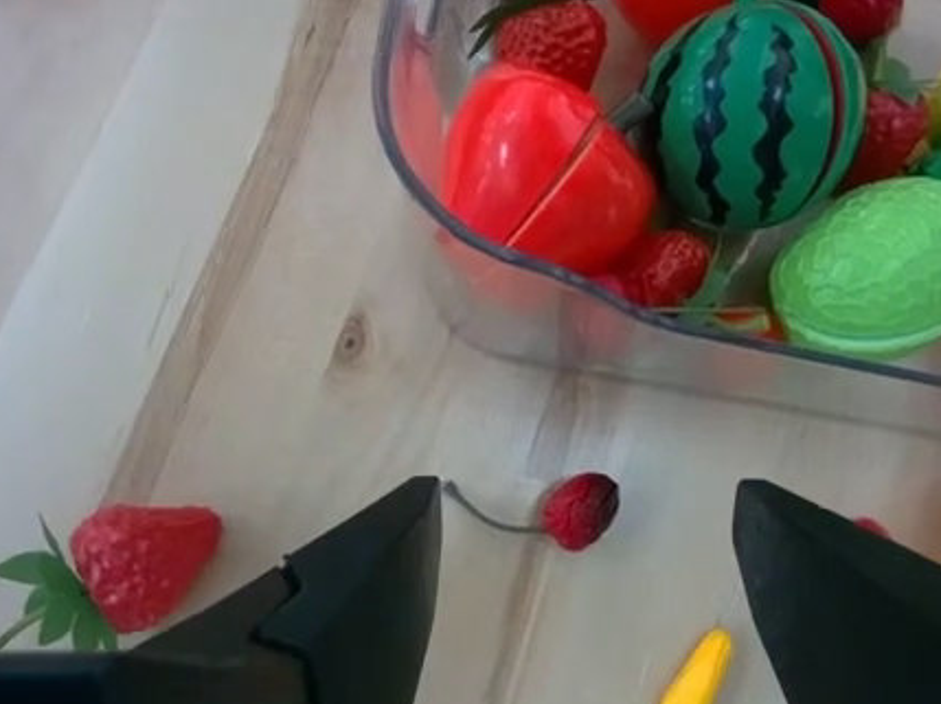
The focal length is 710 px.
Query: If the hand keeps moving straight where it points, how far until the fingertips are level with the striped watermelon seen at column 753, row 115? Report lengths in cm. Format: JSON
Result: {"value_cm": 9.2}
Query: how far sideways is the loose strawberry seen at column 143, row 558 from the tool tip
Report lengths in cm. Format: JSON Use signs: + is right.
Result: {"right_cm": -10.2}
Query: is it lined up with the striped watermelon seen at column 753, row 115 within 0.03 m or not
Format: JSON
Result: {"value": false}
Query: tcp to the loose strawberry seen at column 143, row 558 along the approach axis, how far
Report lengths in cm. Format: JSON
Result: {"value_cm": 4.7}
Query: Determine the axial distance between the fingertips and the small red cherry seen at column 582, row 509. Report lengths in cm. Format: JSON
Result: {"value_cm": 7.6}
